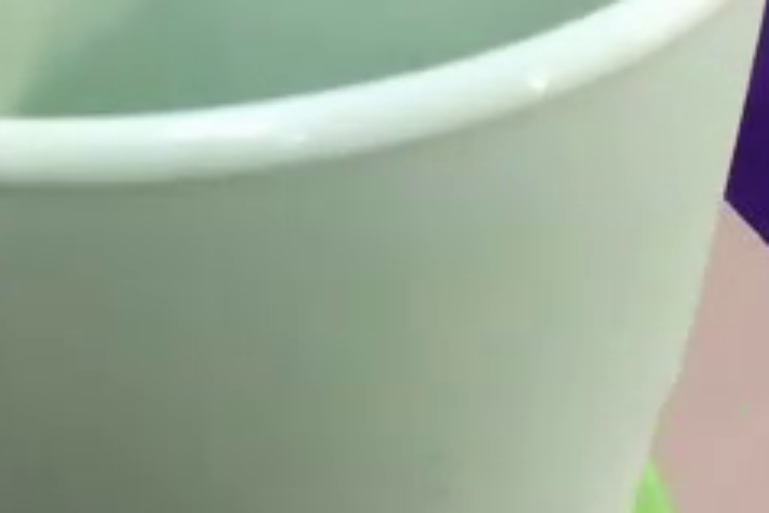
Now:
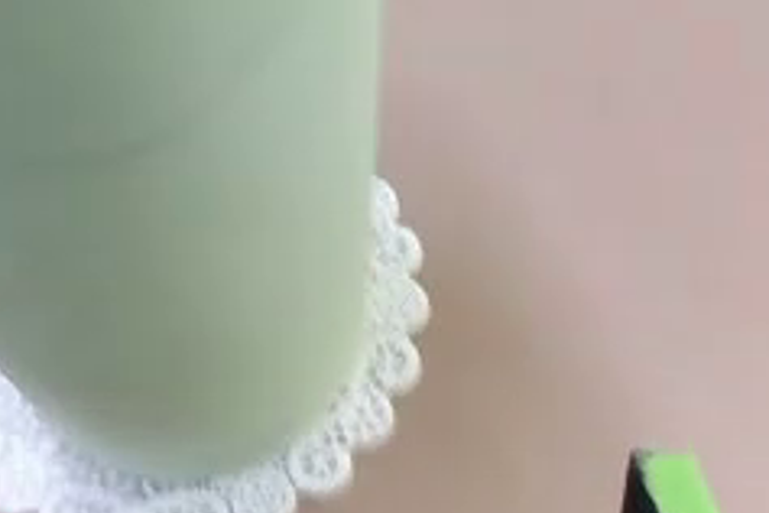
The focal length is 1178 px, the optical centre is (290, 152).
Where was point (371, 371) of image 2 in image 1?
out of view
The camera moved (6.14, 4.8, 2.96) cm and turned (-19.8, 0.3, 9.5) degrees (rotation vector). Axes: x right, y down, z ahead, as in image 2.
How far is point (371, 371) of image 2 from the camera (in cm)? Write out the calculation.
Same point in image 1: out of view, so can't triangulate
Depth: about 20.4 cm
